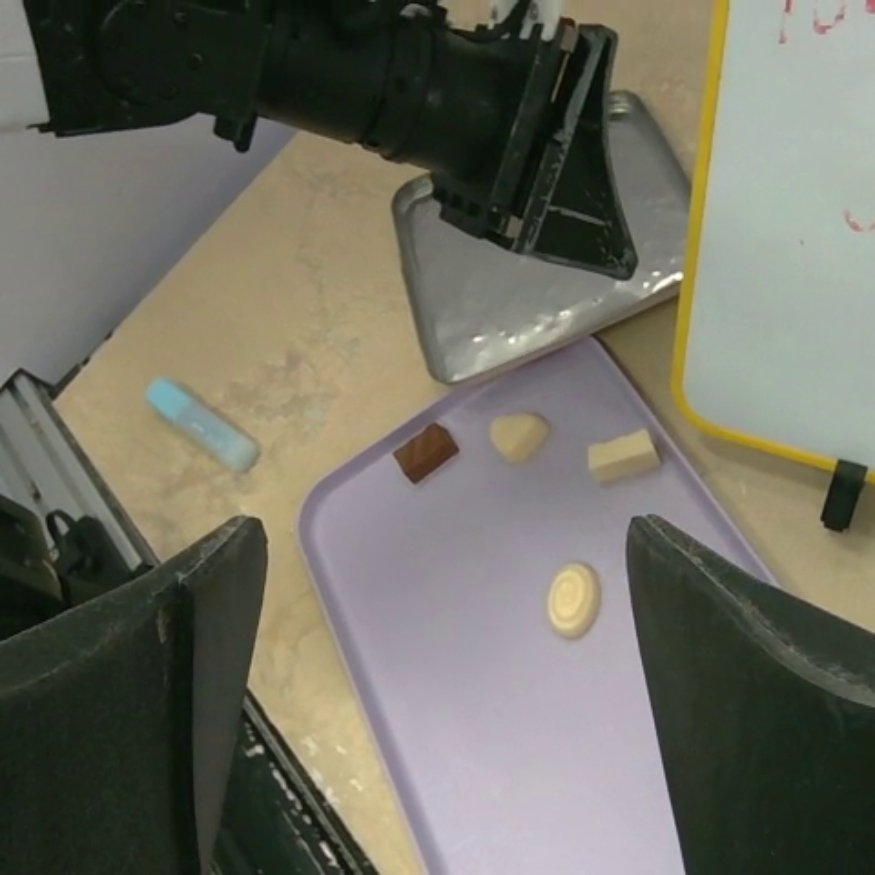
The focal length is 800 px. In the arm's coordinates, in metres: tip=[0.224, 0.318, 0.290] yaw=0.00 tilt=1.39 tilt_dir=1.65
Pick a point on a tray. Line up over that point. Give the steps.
Tray: pixel (505, 710)
Spot straight below the gripper: (688, 726)
Offset right in the image ≈ -0.091 m
Offset up in the image ≈ 0.013 m
Image right, in the arm's axes = (cos(yaw), sin(yaw)) = (cos(0.00), sin(0.00)) = (1.000, 0.000)
Image up, in the arm's axes = (-sin(yaw), cos(yaw)) = (0.000, 1.000)
Move = offset right · image right + offset up · image up = -0.091 · (1.000, 0.000) + 0.013 · (0.000, 1.000) = (-0.091, 0.013) m
New position = tip + move = (0.224, 0.318) + (-0.091, 0.013) = (0.133, 0.331) m
Distance to move = √((-0.091)² + 0.013²) = 0.092 m
Lined up to begin with (within 0.02 m)? 0.092 ≥ 0.02, so no
